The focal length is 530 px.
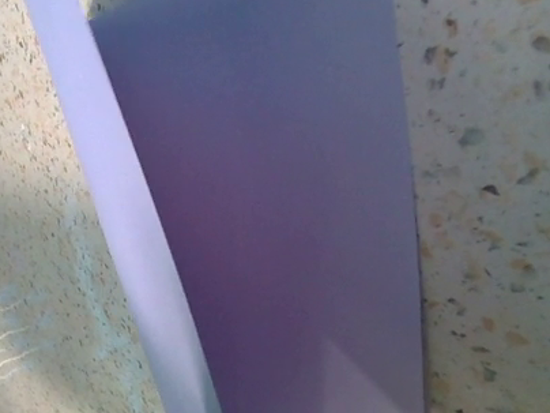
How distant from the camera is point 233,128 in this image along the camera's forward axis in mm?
103

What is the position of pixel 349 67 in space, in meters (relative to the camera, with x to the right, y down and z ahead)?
(0.012, -0.022, 0.090)

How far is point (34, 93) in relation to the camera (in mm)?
193

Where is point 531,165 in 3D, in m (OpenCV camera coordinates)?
(0.035, -0.005, 0.076)

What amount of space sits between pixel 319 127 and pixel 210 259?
0.04 m

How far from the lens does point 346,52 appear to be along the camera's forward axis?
89mm

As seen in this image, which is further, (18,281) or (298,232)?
(18,281)

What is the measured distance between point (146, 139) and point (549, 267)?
0.08m

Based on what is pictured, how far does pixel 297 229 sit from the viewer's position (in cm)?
10.0

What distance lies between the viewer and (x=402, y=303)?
9.5 cm

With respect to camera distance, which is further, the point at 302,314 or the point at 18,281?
the point at 18,281

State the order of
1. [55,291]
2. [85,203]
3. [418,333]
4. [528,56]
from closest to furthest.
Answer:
[528,56] → [418,333] → [85,203] → [55,291]

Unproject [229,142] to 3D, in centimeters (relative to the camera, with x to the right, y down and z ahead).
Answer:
(-0.9, -1.2, 10.4)

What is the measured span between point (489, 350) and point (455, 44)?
0.158 feet

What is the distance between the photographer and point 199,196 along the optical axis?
0.357ft

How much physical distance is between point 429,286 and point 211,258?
0.04 meters

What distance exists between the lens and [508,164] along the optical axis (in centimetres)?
7.9

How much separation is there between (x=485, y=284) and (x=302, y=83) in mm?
44

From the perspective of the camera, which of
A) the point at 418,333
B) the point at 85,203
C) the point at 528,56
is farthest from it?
the point at 85,203

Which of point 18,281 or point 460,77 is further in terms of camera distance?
point 18,281

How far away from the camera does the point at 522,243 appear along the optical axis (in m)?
0.08

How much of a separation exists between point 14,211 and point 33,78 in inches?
3.56

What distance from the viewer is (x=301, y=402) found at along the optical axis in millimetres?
105
